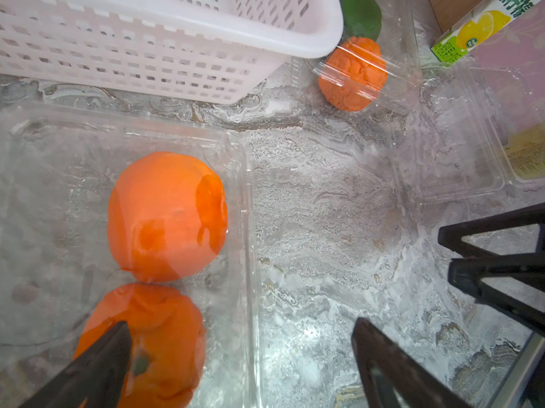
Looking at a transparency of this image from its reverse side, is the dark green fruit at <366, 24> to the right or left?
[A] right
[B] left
B
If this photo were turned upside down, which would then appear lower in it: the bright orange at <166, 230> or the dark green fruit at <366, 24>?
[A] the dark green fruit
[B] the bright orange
A
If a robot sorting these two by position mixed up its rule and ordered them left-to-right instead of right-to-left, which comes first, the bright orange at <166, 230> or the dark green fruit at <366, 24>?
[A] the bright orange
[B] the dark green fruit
A
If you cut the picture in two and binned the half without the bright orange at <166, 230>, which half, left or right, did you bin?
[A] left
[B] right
B
